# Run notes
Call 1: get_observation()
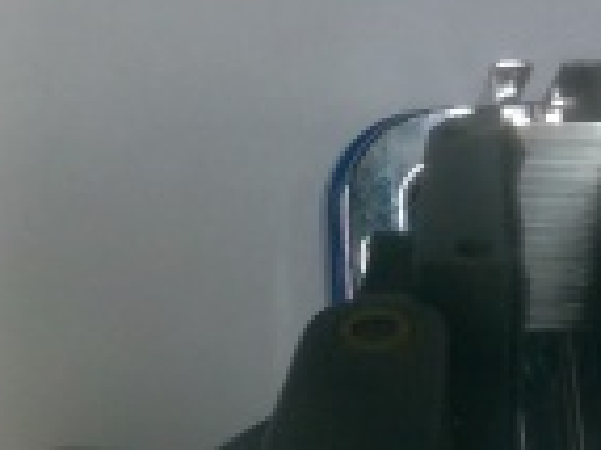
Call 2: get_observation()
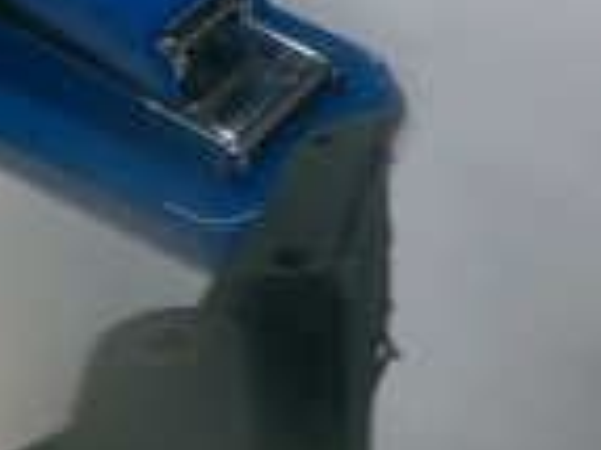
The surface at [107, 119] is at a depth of 0.17 m.
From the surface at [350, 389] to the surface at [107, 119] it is 0.10 m.
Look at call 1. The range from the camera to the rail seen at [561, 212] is 0.09 m.
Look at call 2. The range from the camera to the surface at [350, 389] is 0.08 m.
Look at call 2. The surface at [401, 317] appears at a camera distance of 0.15 m.
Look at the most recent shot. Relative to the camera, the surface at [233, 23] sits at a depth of 0.16 m.
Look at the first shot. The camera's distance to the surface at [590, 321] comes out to 0.09 m.
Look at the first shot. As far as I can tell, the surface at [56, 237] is 0.15 m from the camera.
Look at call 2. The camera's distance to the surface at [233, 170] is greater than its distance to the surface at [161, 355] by 0.08 m.
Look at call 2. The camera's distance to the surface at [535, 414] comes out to 0.13 m.
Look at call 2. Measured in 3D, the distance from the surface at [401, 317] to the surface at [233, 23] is 0.06 m.
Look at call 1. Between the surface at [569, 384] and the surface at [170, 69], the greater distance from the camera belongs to the surface at [170, 69].
